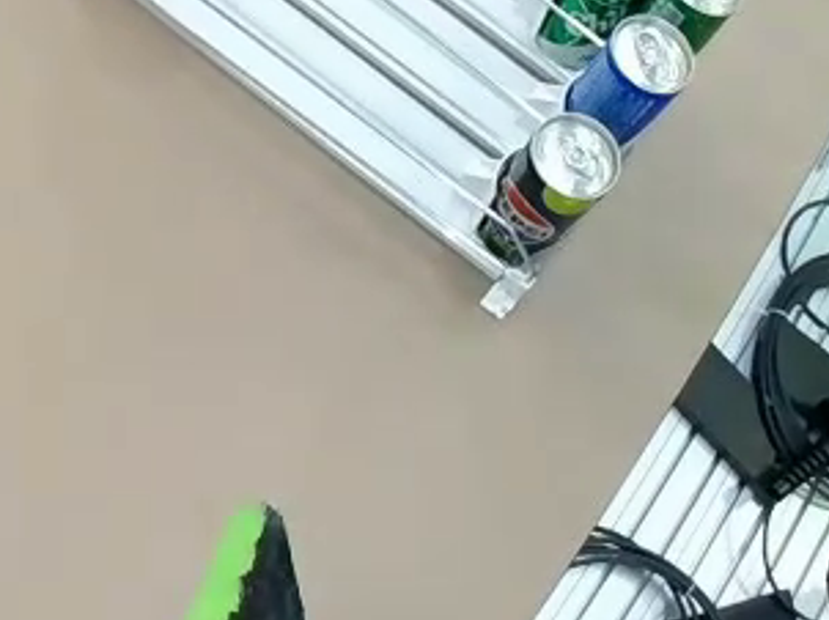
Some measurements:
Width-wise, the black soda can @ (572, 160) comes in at 4.8 centimeters.
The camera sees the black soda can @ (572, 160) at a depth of 53.2 centimeters.
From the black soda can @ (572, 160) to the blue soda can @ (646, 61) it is 7.3 centimeters.
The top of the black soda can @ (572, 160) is 12.9 centimeters above the table.
